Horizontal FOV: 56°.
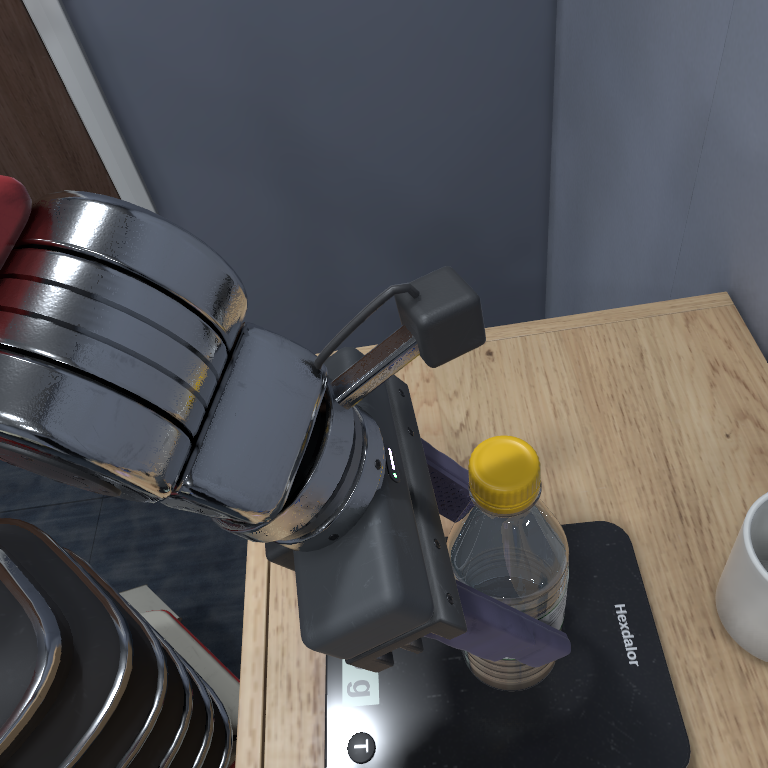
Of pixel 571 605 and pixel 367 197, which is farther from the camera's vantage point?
pixel 367 197

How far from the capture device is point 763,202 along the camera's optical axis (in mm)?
589

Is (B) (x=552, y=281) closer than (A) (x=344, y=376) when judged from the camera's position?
No

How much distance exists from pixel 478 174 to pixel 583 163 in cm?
28.2

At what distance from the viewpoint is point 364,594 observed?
0.847 ft

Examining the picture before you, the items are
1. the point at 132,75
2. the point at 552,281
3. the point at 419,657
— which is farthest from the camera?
the point at 552,281

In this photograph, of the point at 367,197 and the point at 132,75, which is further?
the point at 367,197

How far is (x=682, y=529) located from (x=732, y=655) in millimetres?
93

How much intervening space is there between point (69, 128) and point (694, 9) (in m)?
1.02

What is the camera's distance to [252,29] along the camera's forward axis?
1.15 meters

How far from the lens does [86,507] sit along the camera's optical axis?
1613 millimetres

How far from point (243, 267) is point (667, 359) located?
1.04 meters

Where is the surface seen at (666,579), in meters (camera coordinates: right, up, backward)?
(0.199, -0.137, -0.510)

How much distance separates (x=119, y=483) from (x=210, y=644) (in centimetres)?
127.9

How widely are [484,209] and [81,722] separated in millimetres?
1110

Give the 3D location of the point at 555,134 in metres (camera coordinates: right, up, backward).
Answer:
(0.306, 0.445, -1.294)

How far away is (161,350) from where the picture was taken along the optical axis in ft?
0.67

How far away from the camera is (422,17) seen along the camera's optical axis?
3.773 ft

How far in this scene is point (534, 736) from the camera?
17.35 inches

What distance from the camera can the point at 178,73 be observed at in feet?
3.90

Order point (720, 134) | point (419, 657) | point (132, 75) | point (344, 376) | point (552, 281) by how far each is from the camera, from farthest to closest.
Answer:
1. point (552, 281)
2. point (132, 75)
3. point (720, 134)
4. point (419, 657)
5. point (344, 376)

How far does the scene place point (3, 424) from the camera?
184 mm

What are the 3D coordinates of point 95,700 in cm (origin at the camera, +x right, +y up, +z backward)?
(-28.7, -31.5, -72.2)
